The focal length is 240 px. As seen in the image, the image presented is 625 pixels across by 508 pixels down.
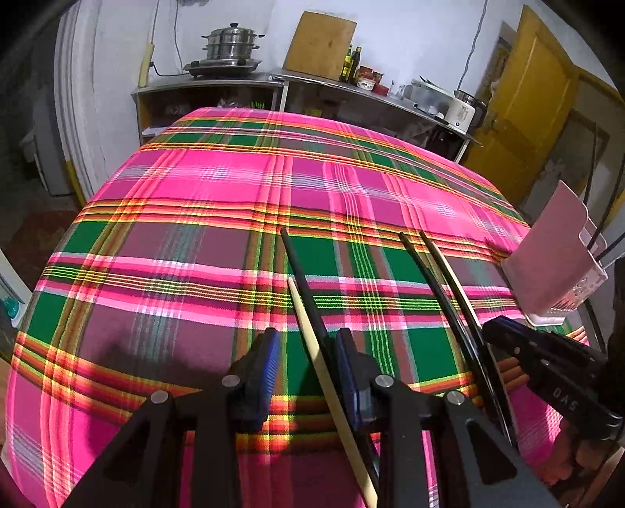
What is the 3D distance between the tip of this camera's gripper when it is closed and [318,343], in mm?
7

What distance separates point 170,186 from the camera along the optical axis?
186mm

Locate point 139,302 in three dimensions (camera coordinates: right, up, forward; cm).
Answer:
(-10.3, -1.7, 11.8)

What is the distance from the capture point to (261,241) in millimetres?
168

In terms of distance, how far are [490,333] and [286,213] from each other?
19.3cm

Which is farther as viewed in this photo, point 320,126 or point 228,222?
point 320,126

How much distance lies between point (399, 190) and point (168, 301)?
0.265 meters

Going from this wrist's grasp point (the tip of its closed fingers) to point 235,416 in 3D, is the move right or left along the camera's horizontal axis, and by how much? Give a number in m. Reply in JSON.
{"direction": "left", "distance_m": 0.024}

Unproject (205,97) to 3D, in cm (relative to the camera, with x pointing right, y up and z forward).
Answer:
(-52.3, 88.0, 87.6)

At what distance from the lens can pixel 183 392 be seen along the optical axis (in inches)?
3.83

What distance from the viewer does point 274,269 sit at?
0.156m

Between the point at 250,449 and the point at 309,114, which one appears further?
the point at 309,114

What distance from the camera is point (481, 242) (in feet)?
0.799

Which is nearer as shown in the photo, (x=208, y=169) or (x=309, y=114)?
(x=208, y=169)

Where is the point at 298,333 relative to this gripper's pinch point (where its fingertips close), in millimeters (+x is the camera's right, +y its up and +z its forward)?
(-6, 1, 2)

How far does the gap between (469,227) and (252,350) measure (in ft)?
0.975

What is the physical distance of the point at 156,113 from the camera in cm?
86.6

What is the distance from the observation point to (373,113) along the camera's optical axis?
1.197 meters

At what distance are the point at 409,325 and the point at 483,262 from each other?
0.152 meters

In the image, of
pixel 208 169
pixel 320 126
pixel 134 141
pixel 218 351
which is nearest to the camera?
pixel 218 351

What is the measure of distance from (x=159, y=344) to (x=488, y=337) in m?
0.227

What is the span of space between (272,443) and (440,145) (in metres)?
1.777

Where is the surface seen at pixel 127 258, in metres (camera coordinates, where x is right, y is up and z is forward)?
(-0.128, 0.011, 0.133)

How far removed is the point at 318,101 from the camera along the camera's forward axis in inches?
44.30

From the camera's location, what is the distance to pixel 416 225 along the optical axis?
225 millimetres

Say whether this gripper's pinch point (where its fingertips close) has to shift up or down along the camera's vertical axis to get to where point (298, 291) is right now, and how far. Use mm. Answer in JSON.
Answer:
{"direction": "up", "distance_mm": 23}

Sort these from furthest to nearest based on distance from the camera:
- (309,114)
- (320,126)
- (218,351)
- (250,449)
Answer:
(309,114) → (320,126) → (218,351) → (250,449)
